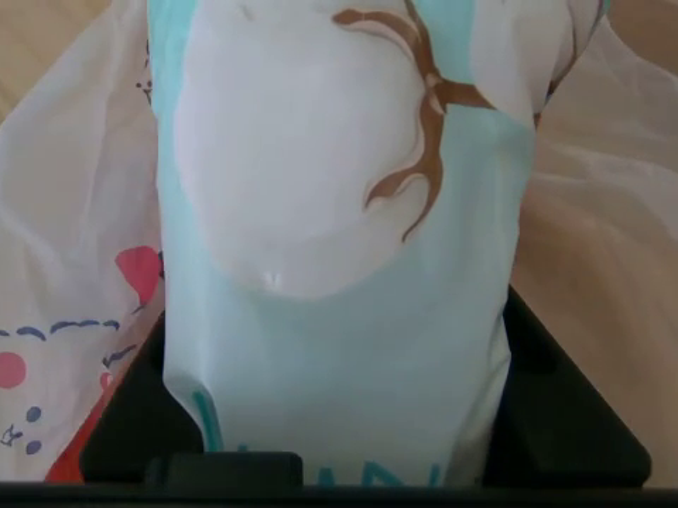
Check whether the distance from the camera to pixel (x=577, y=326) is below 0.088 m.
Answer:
nope
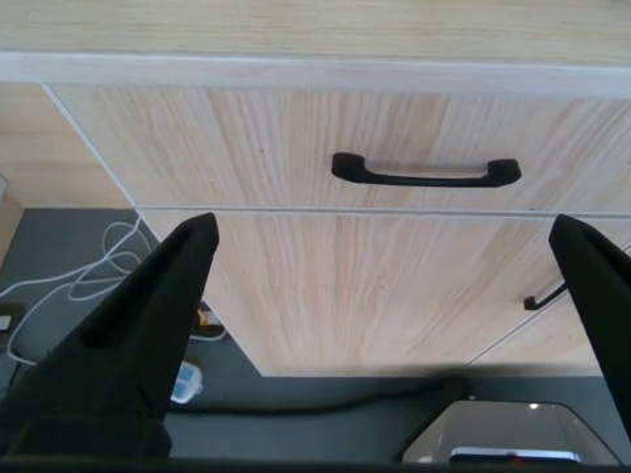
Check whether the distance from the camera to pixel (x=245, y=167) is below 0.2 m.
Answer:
nope
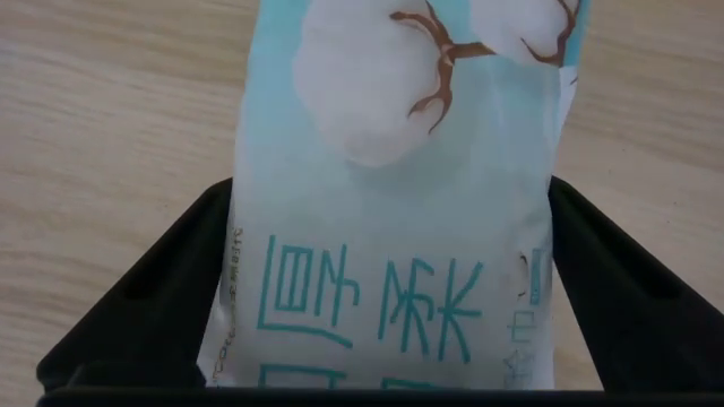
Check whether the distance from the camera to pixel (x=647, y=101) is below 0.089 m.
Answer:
nope
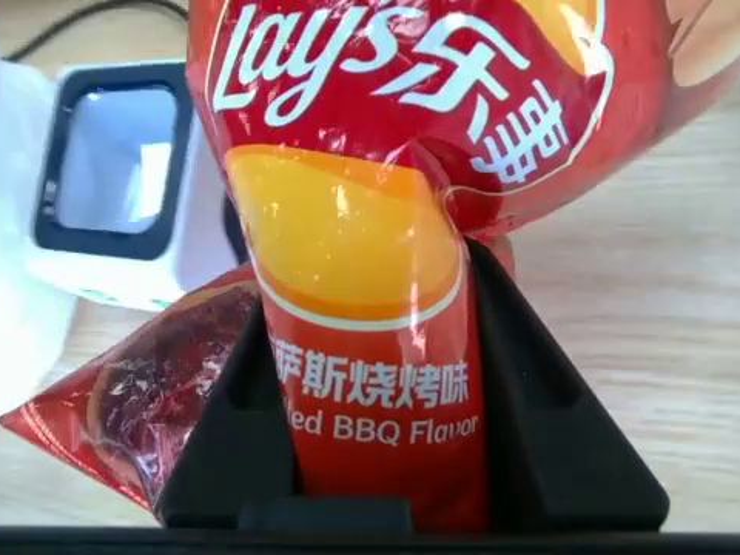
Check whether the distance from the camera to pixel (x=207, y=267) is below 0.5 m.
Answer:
yep
